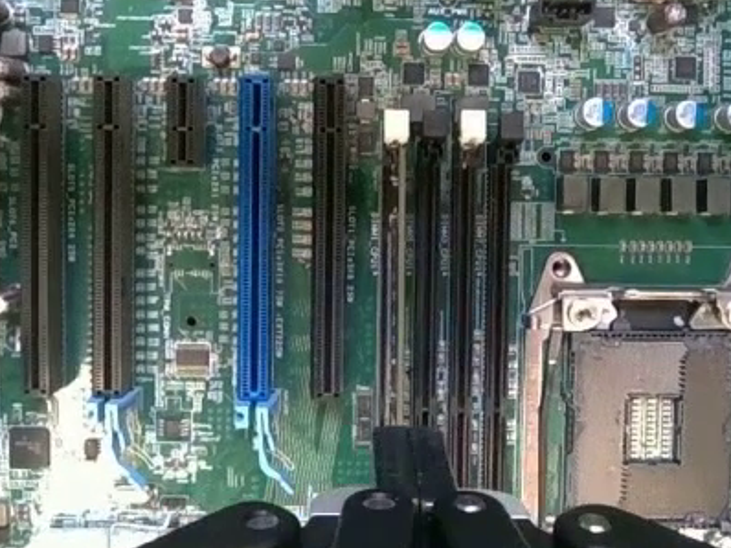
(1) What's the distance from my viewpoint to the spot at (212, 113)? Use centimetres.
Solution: about 20.6 centimetres
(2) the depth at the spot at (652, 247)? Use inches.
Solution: about 8.4 inches
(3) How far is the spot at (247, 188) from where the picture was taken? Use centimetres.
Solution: about 20.2 centimetres
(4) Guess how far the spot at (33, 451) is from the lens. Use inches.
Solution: about 8.4 inches
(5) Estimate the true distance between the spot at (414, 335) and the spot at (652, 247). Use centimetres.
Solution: about 7.5 centimetres
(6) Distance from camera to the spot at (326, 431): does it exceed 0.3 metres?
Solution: nope
